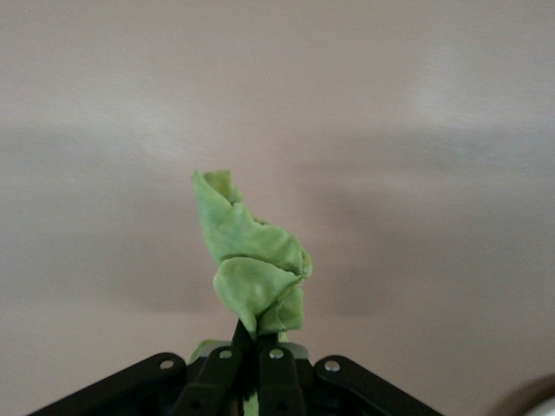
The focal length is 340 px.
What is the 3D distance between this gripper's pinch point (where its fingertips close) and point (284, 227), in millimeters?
128

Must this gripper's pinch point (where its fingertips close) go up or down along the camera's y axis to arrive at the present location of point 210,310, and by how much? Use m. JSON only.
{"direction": "down", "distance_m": 0.026}

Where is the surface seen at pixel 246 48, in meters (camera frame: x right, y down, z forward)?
(-0.025, -0.124, 0.253)

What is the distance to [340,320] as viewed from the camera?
0.977ft

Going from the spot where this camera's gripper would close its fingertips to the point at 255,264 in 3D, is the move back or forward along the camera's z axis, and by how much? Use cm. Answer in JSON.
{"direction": "back", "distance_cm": 2.3}

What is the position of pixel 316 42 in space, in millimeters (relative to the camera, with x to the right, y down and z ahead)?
(27, -127, 251)

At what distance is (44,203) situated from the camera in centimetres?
28.1

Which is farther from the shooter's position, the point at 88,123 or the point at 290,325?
the point at 88,123

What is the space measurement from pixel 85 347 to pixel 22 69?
0.24 metres

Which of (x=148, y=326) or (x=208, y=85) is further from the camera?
(x=148, y=326)

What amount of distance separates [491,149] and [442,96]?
0.191 ft

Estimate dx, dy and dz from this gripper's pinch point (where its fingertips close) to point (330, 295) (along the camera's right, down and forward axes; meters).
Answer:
(0.054, 0.011, 0.129)

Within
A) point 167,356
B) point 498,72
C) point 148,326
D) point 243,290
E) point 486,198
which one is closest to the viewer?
point 167,356

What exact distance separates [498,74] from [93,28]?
0.31 meters

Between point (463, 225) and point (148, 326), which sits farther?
point (148, 326)

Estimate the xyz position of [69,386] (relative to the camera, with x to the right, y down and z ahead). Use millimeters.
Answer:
(-202, 168, 319)

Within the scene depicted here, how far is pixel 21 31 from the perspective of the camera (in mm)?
254

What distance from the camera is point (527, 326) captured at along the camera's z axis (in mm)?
295

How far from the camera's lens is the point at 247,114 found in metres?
0.26

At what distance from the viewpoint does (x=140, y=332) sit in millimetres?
305

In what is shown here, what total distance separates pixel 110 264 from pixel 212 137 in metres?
0.14

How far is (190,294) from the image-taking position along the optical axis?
0.29 metres

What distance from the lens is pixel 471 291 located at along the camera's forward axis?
289 millimetres

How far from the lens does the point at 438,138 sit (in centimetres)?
26.3

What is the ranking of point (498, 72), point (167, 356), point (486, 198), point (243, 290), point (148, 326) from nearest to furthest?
point (167, 356), point (243, 290), point (498, 72), point (486, 198), point (148, 326)

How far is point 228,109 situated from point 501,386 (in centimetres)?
34.7

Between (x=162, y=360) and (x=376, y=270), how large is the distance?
214 mm
